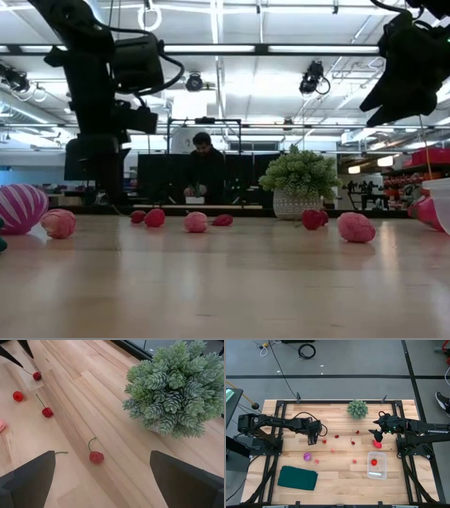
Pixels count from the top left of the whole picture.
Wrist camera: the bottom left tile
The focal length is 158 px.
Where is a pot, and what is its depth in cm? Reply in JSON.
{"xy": [179, 388], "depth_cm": 19.9}
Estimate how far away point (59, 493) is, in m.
0.26
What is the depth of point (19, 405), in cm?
37.5
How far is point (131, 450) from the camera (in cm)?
28.4
